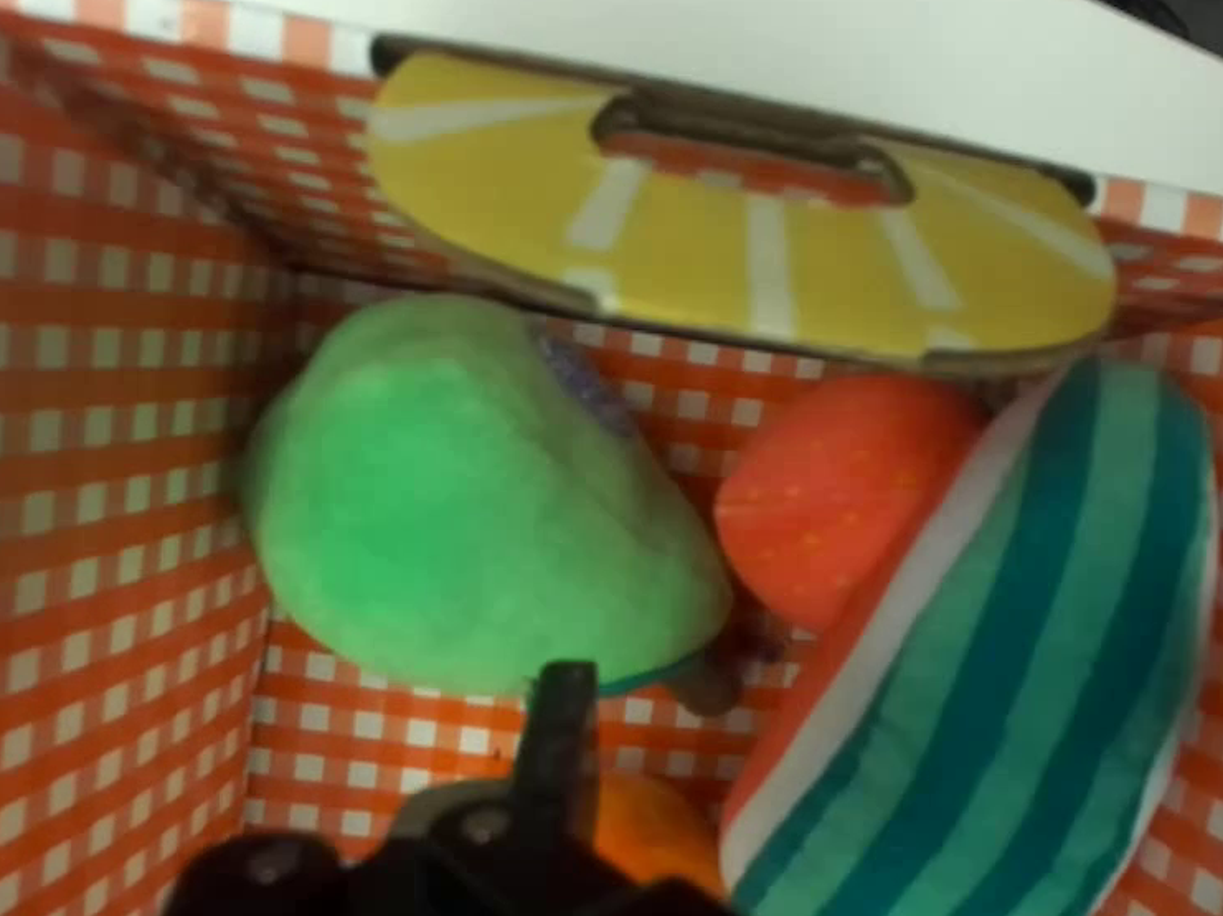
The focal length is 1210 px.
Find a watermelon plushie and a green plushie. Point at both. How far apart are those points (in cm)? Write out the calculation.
Watermelon plushie: at (992, 692), depth ≈ 15.8 cm
Green plushie: at (464, 494), depth ≈ 17.5 cm
Gap across the image ≈ 7.7 cm
Depth gap = 17.5 - 15.8 = 1.7 cm
Distance = √(gap across the image² + depth gap²) = √(7.7² + 1.7²) = 7.9 cm
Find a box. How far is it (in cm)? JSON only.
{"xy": [17, 494], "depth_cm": 15.4}
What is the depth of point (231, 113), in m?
0.15
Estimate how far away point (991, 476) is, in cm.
16.5
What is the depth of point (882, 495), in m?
0.19
